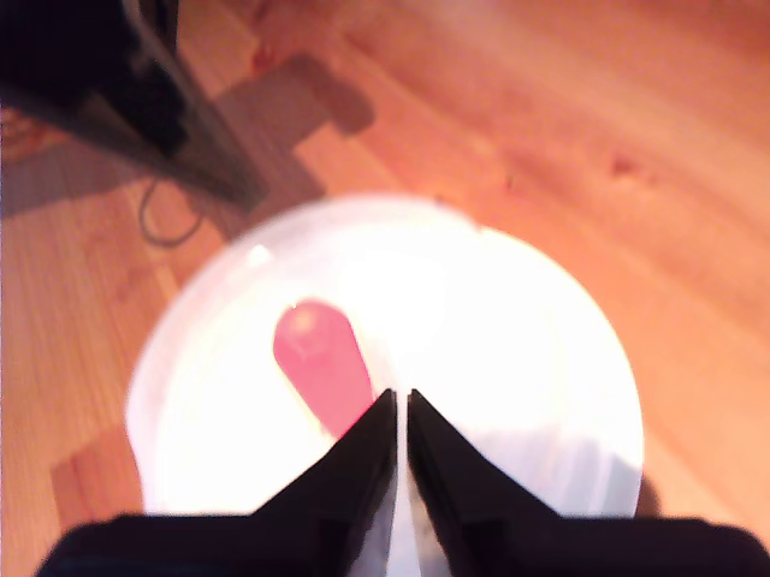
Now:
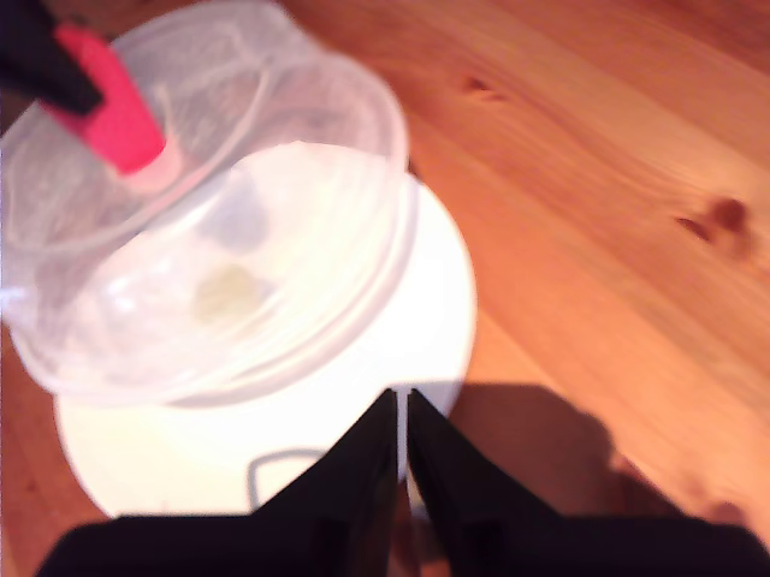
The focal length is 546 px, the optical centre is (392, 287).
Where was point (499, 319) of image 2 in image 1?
[677, 443]
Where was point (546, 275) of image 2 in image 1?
[732, 393]
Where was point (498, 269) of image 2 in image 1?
[670, 381]
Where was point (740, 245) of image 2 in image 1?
out of view
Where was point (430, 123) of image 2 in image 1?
[571, 206]
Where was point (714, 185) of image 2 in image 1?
out of view
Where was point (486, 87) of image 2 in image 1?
[635, 169]
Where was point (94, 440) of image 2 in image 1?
hidden
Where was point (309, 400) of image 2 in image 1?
hidden
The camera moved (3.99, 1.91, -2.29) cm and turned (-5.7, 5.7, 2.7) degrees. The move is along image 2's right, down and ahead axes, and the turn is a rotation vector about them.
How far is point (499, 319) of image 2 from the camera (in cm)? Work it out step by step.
Match in image 1: (677, 443)
Lens distortion: small
With the camera's turn undone = (677, 443) rotated by (5.7, -5.7, -2.7) degrees = (611, 369)
Parallax in x = 611 - 499 = 112 px
Pixels from centre = 611 - 392 = 219 px
Depth = (focal length * move right - pixels from centre * move ahead) / parallax = (546 * 3.99 - 219 * (-2.29)) / 112 = (2178.54 - (-501.51)) / 112 = 2680.05 / 112 = 23.9 cm
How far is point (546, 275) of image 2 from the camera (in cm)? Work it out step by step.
Match in image 1: (732, 393)
Lens distortion: small
With the camera's turn undone = (732, 393) rotated by (5.7, -5.7, -2.7) degrees = (660, 320)
Parallax in x = 660 - 546 = 114 px
Pixels from centre = 660 - 392 = 268 px
Depth = (focal length * move right - pixels from centre * move ahead) / parallax = (546 * 3.99 - 268 * (-2.29)) / 114 = (2178.54 - (-613.72)) / 114 = 2792.26 / 114 = 24.5 cm
